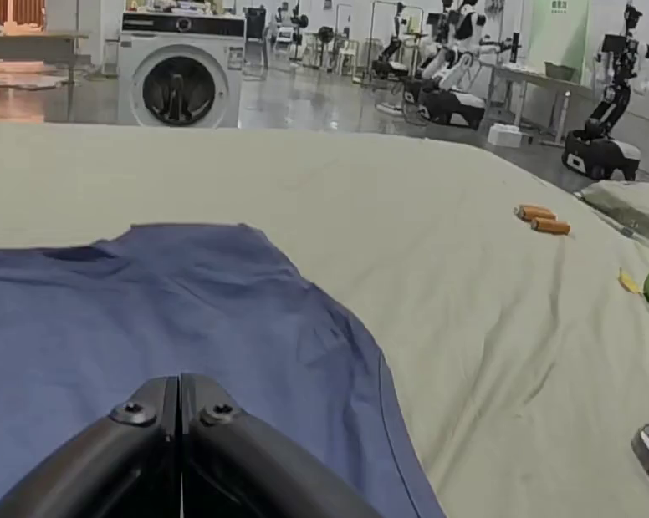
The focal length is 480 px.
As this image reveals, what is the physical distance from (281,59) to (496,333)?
25.445ft

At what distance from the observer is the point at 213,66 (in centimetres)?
198.6

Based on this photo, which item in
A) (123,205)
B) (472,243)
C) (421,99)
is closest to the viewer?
(123,205)

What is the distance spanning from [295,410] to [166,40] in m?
1.971

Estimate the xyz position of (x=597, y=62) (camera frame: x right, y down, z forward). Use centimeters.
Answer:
(263.4, -161.5, 377.3)

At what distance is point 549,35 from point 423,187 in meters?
5.280

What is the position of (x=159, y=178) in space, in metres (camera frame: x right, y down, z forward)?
(-0.252, -0.122, 0.690)

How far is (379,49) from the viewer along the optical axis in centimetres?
762.5

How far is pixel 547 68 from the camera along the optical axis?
14.967 ft

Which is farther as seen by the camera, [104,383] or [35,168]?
[35,168]

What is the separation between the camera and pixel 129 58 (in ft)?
6.059

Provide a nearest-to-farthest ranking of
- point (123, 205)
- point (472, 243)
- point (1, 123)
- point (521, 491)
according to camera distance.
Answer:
point (521, 491), point (123, 205), point (472, 243), point (1, 123)

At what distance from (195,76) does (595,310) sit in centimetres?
200.6

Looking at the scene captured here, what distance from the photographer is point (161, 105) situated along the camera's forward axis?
2.062 metres

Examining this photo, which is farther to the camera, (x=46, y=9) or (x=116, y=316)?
(x=46, y=9)

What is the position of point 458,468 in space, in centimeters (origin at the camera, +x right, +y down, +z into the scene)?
(10.0, 14.7, 31.7)

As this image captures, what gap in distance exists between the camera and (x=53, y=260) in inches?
16.12

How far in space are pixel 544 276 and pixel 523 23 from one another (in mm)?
7522

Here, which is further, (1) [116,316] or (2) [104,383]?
(1) [116,316]

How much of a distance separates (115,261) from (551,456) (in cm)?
41.2

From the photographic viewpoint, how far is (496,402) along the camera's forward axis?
1.253 feet

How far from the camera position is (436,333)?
1.491 ft

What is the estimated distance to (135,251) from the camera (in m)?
0.427
